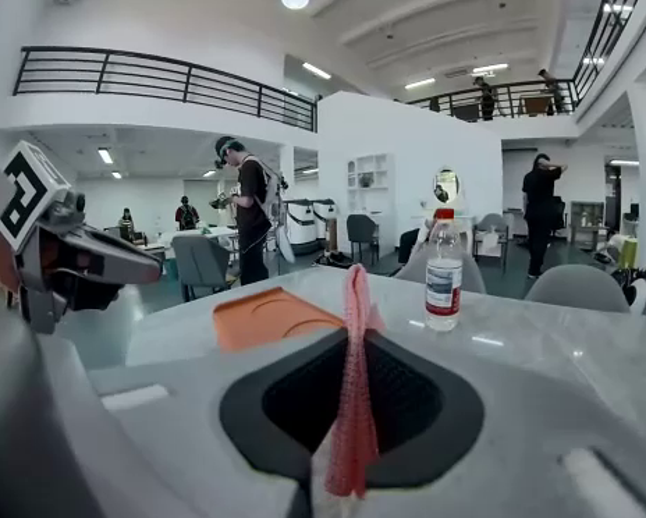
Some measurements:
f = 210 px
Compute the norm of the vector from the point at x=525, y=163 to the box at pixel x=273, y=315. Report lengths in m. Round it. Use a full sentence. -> The 3D distance between the point at x=525, y=163 and the box at pixel x=273, y=315 comes to 5.9 m.
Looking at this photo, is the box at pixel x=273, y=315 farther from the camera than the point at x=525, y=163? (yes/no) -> no
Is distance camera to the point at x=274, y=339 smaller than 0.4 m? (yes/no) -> yes
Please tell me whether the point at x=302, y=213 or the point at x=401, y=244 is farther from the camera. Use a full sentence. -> Measured from the camera, the farther of the point at x=302, y=213 and the point at x=401, y=244 is the point at x=302, y=213.
